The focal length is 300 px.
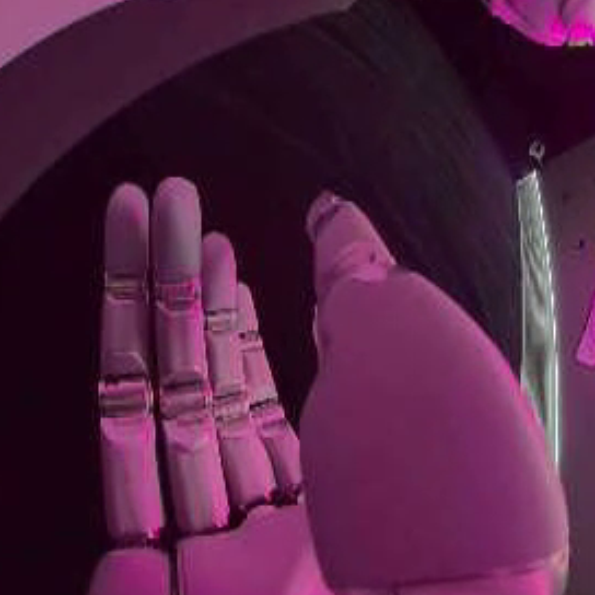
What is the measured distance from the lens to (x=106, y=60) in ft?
0.649

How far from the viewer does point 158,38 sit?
0.778 ft

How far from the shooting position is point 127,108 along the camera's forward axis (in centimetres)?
27.8

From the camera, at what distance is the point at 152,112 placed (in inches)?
11.66

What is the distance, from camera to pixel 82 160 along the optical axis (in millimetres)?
242

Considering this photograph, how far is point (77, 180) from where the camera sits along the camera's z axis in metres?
0.237

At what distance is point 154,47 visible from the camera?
0.795 feet
